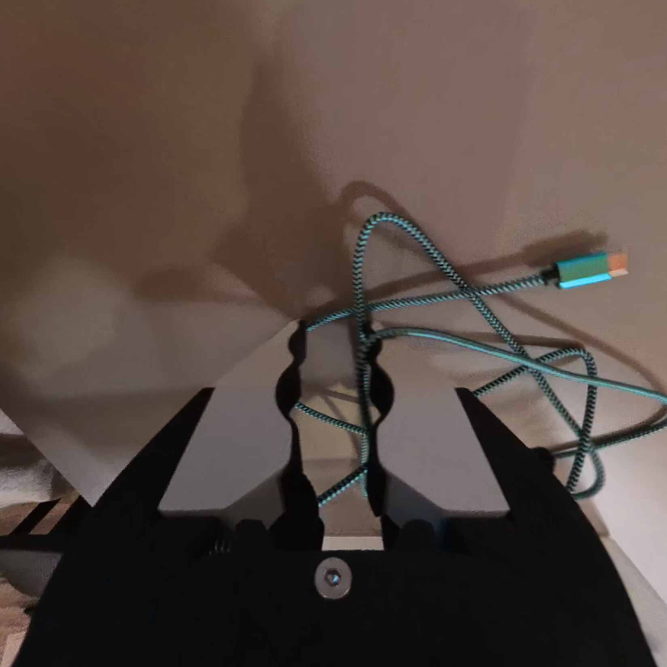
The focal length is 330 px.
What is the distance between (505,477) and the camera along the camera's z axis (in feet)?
0.22

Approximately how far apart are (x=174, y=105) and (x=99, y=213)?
0.06 meters

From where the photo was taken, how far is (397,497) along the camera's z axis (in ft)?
0.22

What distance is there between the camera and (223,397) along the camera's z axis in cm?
9.1

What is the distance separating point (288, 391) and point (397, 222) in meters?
0.08

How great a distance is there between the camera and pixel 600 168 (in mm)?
121

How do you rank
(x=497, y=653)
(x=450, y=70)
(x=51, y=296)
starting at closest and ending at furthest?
(x=497, y=653) < (x=450, y=70) < (x=51, y=296)

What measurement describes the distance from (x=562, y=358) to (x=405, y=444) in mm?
121

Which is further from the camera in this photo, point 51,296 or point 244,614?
point 51,296

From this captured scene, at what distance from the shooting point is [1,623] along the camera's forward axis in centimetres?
208.3

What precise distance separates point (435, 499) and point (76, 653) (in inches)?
2.34

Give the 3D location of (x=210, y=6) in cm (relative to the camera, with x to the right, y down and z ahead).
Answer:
(-4.0, -10.6, 11.3)

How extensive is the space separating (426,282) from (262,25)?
4.18 inches

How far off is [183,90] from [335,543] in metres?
0.27

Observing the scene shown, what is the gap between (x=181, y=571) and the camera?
4.9 centimetres

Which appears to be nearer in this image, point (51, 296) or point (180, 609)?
point (180, 609)

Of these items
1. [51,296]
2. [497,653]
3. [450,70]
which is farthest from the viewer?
[51,296]

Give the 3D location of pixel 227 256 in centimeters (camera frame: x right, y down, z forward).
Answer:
(-4.7, -3.3, 14.8)

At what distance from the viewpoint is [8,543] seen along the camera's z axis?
1.053 feet

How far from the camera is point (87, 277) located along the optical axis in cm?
15.8

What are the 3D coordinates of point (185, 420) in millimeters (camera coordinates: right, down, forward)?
(-38, 23, 83)

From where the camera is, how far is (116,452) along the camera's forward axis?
21.0cm

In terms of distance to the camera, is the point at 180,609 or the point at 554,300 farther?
the point at 554,300
